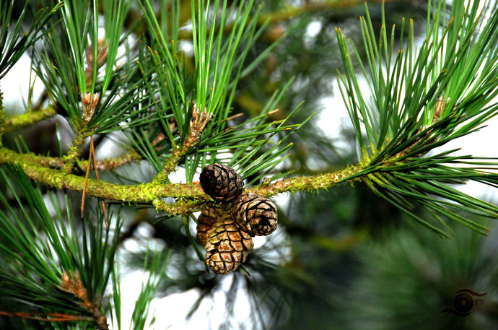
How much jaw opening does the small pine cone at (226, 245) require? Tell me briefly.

I'd say 3.4 cm.

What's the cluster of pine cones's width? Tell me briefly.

About 5.9 cm across.

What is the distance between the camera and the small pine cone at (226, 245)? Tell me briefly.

Maybe 46.8 cm.

